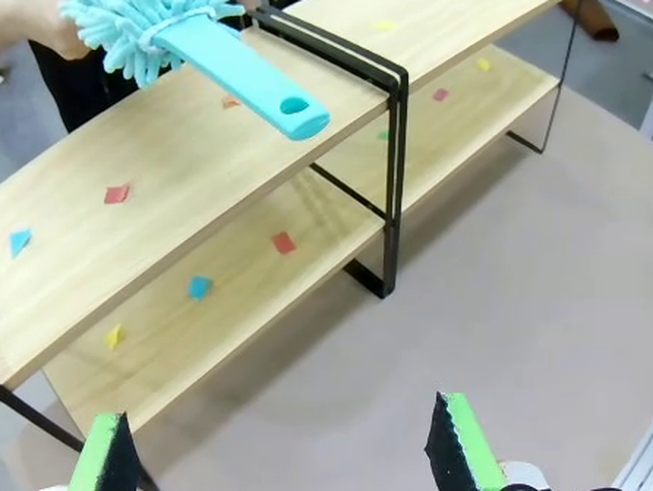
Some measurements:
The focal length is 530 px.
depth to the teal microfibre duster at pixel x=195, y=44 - 11.6 inches.
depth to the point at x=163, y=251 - 14.6 inches.
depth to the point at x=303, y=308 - 28.6 inches.
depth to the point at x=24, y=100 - 103.1 inches.
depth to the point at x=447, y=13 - 21.6 inches.
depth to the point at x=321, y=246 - 23.1 inches.
